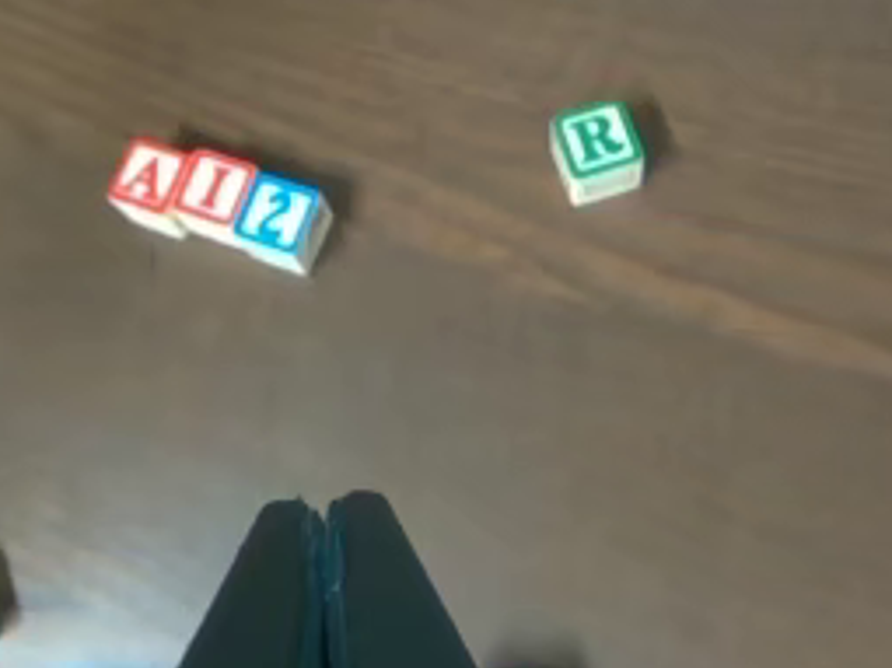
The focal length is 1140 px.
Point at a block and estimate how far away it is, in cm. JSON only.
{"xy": [592, 134], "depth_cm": 45.4}
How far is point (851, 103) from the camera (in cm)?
46.7
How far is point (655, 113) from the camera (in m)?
0.48
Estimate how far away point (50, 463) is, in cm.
48.5
